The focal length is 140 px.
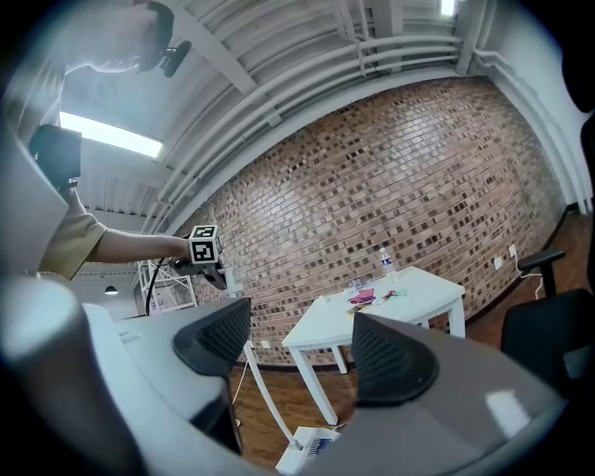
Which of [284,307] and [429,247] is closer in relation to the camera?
[429,247]

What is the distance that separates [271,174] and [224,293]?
147.5 cm

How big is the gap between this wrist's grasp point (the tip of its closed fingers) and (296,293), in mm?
1168

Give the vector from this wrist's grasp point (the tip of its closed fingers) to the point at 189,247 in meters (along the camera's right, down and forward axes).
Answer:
(-0.270, -0.015, 0.199)

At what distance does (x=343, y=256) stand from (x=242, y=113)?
6.386 feet

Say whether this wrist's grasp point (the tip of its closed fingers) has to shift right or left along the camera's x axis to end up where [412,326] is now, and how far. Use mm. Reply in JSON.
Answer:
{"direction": "right", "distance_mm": 61}

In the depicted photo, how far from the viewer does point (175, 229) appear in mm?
2181

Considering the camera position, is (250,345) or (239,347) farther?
(250,345)

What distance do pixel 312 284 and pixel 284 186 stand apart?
91.8cm

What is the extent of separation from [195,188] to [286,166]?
1.590 metres

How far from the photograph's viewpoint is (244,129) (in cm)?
124.6

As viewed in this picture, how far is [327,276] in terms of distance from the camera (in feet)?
3.561

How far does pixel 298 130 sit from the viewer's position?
129.9 cm

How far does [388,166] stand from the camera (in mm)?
958

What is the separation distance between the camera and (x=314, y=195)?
1178 mm

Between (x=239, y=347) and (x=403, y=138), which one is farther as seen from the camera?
(x=403, y=138)

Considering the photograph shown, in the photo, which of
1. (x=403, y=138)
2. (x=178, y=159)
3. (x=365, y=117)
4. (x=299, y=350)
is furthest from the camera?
(x=178, y=159)

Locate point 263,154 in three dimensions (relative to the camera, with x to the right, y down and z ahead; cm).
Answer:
(-39.0, -88.0, 144.6)

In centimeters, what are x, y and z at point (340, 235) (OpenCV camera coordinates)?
(33.2, 2.1, 107.2)

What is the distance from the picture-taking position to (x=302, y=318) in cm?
78.6

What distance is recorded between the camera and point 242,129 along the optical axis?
48.30 inches

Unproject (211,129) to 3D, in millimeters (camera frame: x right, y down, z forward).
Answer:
(-864, -1029, 1085)

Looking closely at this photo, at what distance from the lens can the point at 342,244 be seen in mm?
1060

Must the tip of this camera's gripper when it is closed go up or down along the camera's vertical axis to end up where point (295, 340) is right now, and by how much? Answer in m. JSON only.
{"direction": "down", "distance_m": 0.440}

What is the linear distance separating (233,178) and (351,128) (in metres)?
1.421

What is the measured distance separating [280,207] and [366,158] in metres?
0.875

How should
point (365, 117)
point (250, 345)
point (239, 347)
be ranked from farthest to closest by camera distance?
point (250, 345)
point (365, 117)
point (239, 347)
